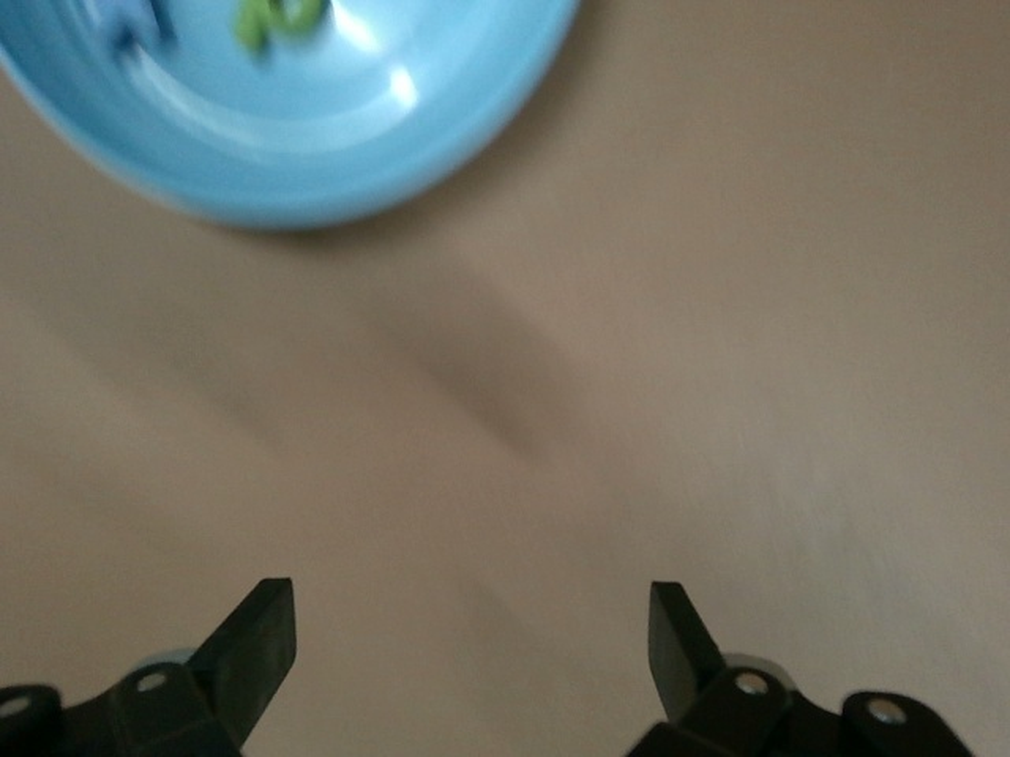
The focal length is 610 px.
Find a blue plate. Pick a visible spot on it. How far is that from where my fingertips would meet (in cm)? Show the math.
Where the fingertips would meet: pixel (471, 616), depth ~ 16.4 cm
Blue plate: pixel (317, 130), depth ~ 20.2 cm
Forward = object depth - fingertip depth = 20.2 - 16.4 = 3.8 cm
Right of the fingertips ~ -5.3 cm
Down from the fingertips ~ -14.7 cm
Straight-line distance = sqrt(forward**2 + right**2 + down**2) = sqrt(3.8**2 + (-5.3)**2 + (-14.7)**2) = 16.1 cm
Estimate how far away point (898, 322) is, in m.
0.212
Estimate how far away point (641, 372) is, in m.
0.219
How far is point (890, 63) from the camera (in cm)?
19.8
